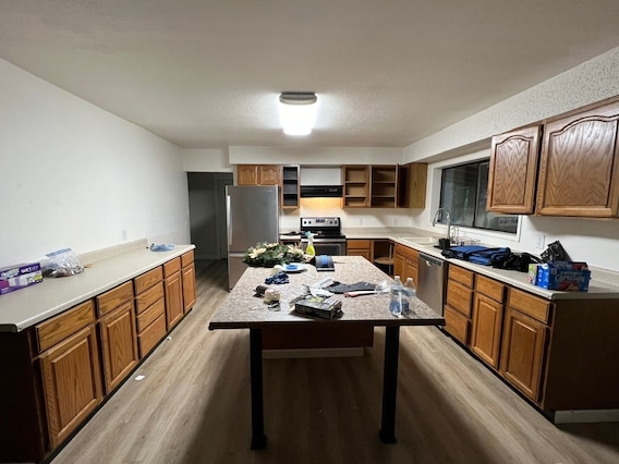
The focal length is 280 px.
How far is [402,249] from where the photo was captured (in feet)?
13.3

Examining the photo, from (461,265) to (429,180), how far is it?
224cm

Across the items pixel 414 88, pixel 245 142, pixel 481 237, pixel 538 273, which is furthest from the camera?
pixel 245 142

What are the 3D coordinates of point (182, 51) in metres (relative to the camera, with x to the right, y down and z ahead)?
(-0.78, -1.11, 1.77)

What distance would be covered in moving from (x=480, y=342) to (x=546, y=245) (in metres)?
1.00

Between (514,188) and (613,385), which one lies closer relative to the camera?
(613,385)

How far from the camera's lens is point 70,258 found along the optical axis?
2.21 meters

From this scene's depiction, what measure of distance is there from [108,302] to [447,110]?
3.42 meters

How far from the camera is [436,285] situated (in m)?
3.11

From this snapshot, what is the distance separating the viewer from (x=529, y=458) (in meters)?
1.58

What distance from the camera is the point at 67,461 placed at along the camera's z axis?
59.9 inches

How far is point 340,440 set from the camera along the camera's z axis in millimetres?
1660

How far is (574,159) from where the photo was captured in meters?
1.90

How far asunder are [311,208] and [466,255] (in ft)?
9.26

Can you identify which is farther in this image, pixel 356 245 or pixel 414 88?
pixel 356 245

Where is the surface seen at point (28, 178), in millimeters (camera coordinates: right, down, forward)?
(-2014, -385, 2023)

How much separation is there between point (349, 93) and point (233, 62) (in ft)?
3.30

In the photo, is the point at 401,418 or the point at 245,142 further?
the point at 245,142

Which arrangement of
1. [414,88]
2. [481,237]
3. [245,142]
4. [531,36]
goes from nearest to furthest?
[531,36] → [414,88] → [481,237] → [245,142]

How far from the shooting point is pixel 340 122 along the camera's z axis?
11.0 feet

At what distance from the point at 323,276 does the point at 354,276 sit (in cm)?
25

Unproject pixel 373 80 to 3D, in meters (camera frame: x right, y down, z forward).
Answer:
(0.49, -1.16, 2.19)

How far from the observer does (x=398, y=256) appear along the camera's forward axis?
421 cm
